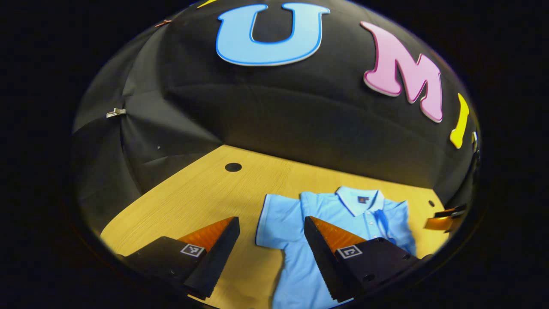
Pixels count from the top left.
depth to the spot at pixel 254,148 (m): 0.49
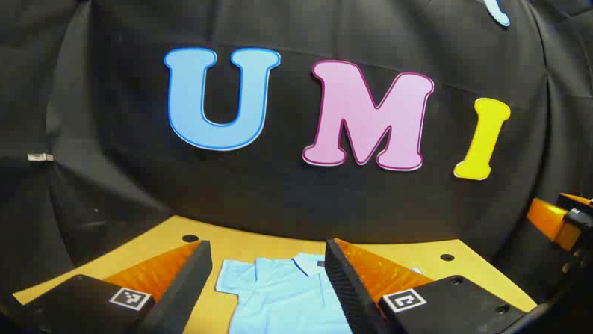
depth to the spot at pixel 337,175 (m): 0.66
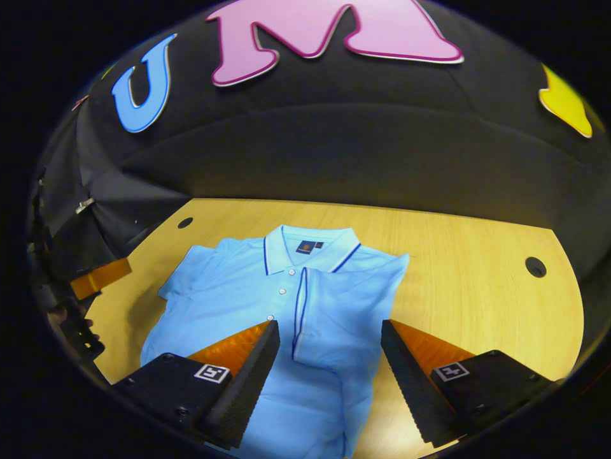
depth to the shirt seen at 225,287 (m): 0.31
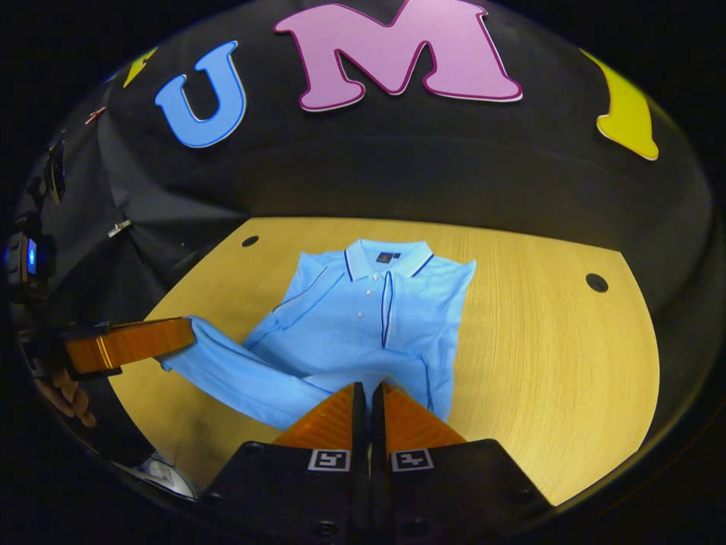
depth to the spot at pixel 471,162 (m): 0.35
